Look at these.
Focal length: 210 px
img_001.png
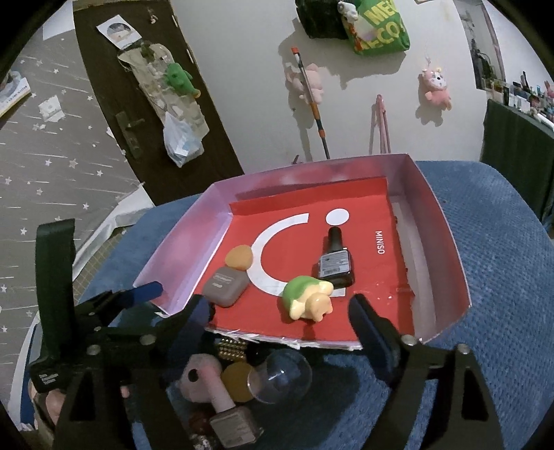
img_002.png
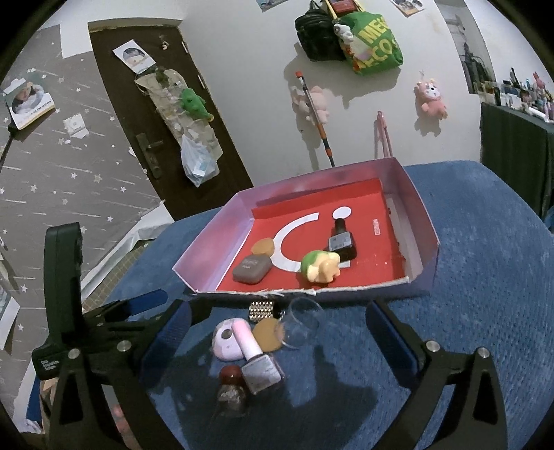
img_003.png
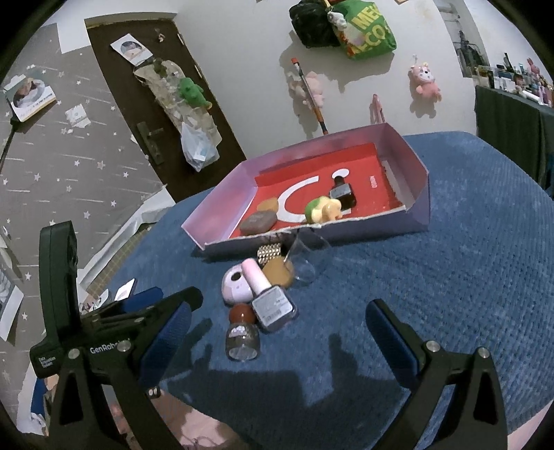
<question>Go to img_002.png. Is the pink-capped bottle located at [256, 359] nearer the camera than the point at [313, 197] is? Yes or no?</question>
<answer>Yes.</answer>
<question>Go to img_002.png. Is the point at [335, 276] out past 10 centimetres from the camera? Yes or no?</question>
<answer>Yes.</answer>
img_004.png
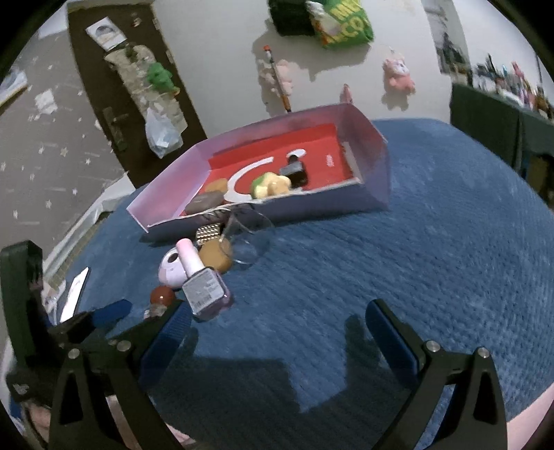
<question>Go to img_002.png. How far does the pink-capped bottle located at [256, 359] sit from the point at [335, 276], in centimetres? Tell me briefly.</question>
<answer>Straight line: 12.3 centimetres.</answer>
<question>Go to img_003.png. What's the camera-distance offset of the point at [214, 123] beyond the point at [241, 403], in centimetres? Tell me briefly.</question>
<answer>Around 115.4 centimetres deeper.</answer>
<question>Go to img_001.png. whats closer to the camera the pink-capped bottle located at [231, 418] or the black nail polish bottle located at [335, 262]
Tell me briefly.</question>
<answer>It's the pink-capped bottle.</answer>
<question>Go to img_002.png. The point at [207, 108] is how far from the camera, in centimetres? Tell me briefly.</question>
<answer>The camera is 123.6 centimetres from the point at [207, 108].</answer>
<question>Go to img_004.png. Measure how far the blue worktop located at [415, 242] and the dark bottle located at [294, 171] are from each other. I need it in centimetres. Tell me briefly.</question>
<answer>approx 15.8 centimetres</answer>
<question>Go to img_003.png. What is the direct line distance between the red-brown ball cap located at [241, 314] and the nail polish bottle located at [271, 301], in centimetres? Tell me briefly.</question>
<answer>Straight line: 3.2 centimetres.</answer>
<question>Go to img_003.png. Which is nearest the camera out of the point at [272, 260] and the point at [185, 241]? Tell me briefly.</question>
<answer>The point at [272, 260] is in front.</answer>
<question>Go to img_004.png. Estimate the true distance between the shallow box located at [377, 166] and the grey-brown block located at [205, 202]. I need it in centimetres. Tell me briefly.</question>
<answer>That's roughly 21.1 centimetres.</answer>
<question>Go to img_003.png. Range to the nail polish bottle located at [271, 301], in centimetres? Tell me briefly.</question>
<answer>Looks like 18.2 centimetres.</answer>
